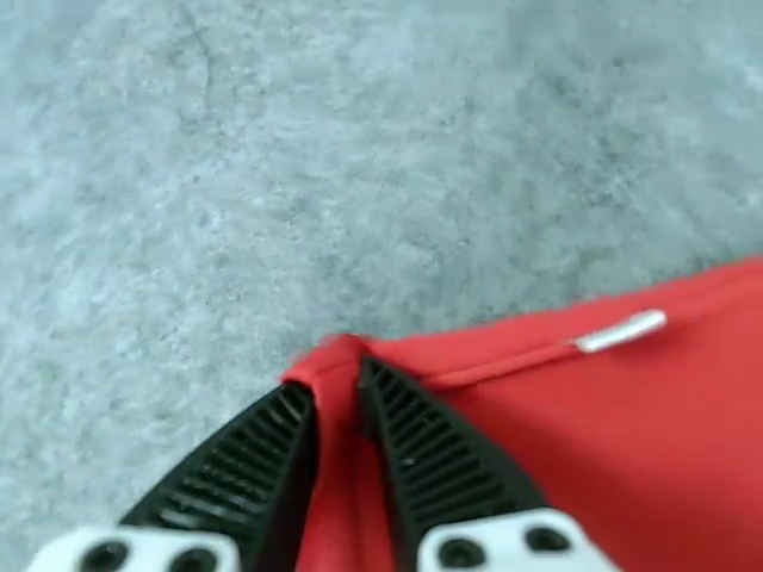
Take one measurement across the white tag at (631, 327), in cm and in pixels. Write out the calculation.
Real span ≈ 1.7 cm
Edges: (580, 349), (666, 313)
Span in pixels = √((666 - 580)² + (349 - 313)²) = 93 px
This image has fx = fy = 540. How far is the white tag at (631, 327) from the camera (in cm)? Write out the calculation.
Depth = focal length · real span / span in pixels = 540 · 1.7 / 93 = 9.9 cm
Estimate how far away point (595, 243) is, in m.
0.107
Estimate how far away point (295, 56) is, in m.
0.127
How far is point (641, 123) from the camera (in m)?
0.109
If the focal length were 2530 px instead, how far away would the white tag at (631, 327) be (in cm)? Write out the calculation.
Depth = focal length · real span / span in pixels = 2530 · 1.7 / 93 = 46.2 cm
